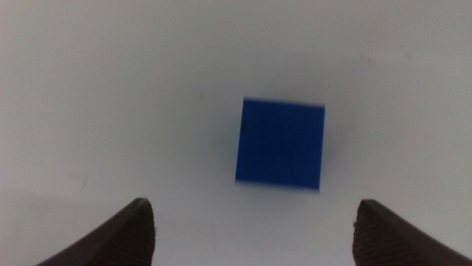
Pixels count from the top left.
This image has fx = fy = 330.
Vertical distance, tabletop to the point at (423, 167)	0 centimeters
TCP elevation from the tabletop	13 centimeters
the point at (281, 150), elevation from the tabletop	5 centimeters
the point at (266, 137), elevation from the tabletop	5 centimeters
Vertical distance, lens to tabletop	25 centimeters
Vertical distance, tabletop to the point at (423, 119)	0 centimeters
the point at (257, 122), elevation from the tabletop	5 centimeters
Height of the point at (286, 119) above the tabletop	5 centimeters
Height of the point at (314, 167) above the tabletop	5 centimeters
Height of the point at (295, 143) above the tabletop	5 centimeters
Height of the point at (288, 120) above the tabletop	5 centimeters
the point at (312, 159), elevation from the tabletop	5 centimeters
